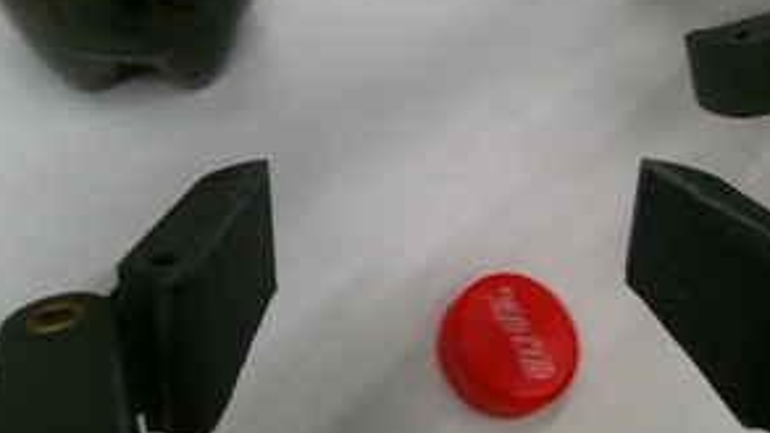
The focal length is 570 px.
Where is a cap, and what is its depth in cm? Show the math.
Position in the image: (508, 342)
Edge pixels: (458, 297), (558, 398)
Apparent size = sqrt((558 - 458)**2 + (398 - 297)**2) = 142 px
Physical size ~ 3.0 cm
Depth = focal length * physical size / apparent size = 570 * 3.0 / 142 = 12.0 cm
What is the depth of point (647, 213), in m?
0.092
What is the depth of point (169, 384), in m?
0.067
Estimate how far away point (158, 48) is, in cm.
12.9
